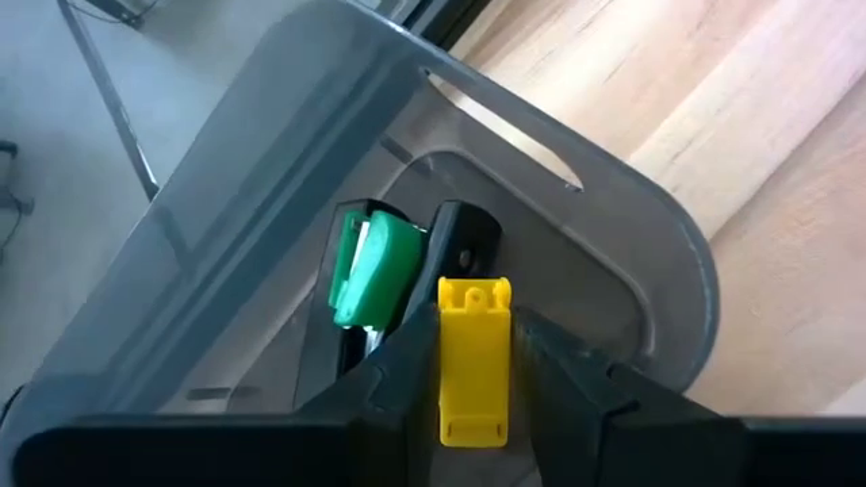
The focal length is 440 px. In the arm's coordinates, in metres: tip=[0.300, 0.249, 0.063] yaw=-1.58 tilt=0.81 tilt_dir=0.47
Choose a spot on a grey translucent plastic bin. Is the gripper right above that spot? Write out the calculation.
Grey translucent plastic bin: pixel (590, 236)
Going straight down, the gripper lands at: (477, 322)
Offset right in the picture ≈ 0.025 m
Offset up in the picture ≈ 0.038 m
Picture right, in the arm's axes = (cos(yaw), sin(yaw)) = (cos(-1.58), sin(-1.58)) = (-0.009, -1.000)
Picture up, in the arm's axes = (-sin(yaw), cos(yaw)) = (1.000, -0.009)
Move = offset right · picture right + offset up · picture up = 0.025 · (-0.009, -1.000) + 0.038 · (1.000, -0.009) = (0.038, -0.025) m
Goal = tip + move = (0.300, 0.249) + (0.038, -0.025) = (0.338, 0.224) m
Distance to move = √(0.038² + (-0.025)²) = 0.045 m
Lined up (within 0.02 m)? 0.045 ≥ 0.02, so no
